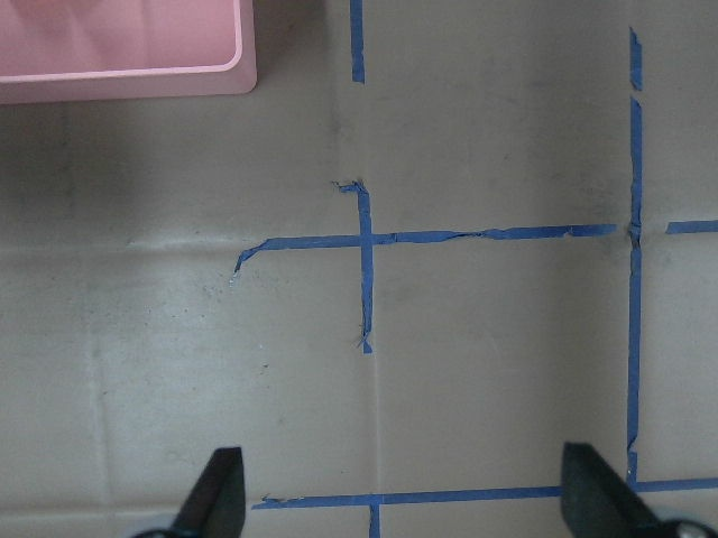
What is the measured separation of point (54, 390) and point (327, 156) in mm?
325

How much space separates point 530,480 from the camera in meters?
0.484

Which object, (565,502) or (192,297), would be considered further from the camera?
(192,297)

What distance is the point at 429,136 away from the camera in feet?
1.477

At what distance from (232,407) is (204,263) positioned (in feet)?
0.436

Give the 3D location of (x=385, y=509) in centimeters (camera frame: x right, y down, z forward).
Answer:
(2.2, 22.4, 48.6)

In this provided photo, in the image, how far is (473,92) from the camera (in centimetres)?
44.7

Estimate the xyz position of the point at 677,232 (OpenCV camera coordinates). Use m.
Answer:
(0.279, -0.032, 0.461)

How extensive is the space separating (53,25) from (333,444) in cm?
43.7

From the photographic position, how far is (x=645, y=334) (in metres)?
0.470

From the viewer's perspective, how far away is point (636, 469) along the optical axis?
1.587 feet

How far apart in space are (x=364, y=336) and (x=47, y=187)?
1.002 feet

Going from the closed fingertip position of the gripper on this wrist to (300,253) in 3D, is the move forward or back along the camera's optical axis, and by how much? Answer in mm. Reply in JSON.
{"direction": "forward", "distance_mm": 300}

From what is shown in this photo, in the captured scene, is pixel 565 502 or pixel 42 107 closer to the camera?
pixel 565 502

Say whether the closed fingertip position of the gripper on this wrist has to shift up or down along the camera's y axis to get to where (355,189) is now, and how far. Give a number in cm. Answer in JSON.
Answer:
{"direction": "up", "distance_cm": 12.7}

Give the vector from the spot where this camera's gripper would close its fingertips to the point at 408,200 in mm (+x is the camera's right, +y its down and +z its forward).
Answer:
(30, -118, 296)

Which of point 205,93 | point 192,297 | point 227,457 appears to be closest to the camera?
point 227,457

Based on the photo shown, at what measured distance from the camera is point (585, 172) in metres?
0.455

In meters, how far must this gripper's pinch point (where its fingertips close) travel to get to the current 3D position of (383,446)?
0.337

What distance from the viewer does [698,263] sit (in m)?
0.464

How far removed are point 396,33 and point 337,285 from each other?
22.1 centimetres

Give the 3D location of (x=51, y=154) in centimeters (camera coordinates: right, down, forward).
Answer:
(-26.8, -9.9, 44.9)

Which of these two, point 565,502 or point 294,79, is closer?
point 565,502

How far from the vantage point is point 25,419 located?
0.475 m

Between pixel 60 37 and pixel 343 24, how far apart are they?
0.786 feet

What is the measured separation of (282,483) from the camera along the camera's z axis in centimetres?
48.3

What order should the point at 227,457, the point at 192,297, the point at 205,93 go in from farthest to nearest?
the point at 192,297
the point at 205,93
the point at 227,457
